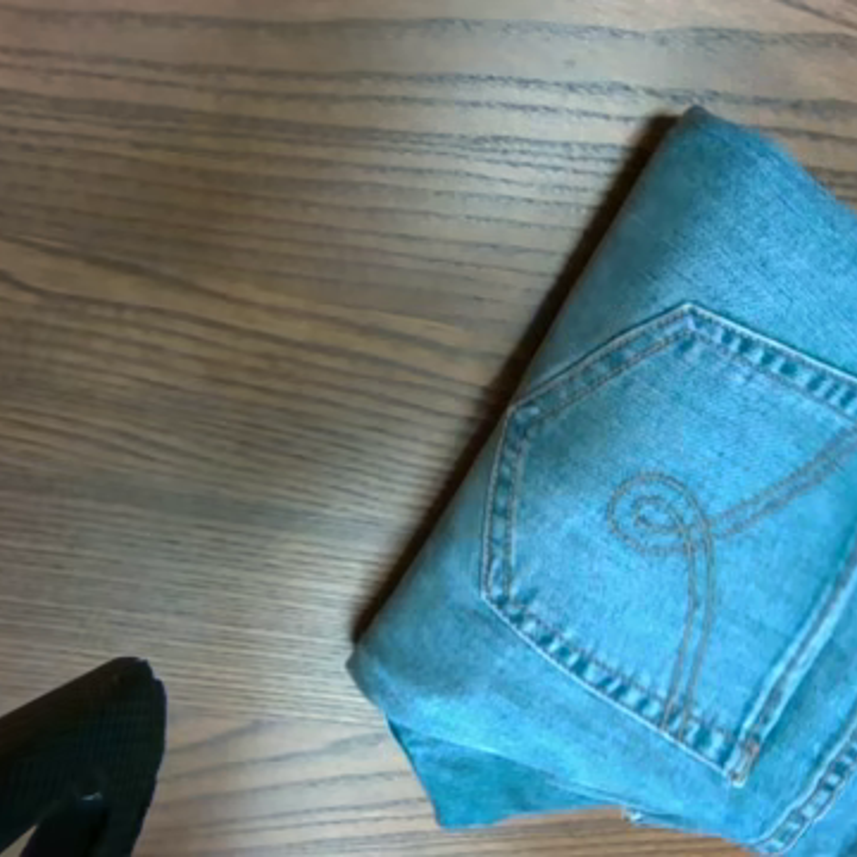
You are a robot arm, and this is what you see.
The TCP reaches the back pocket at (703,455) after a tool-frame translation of 5 cm right, 4 cm down and 14 cm forward.
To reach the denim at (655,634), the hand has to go right.
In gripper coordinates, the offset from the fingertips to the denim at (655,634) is 4 cm right, 10 cm down and 12 cm forward.
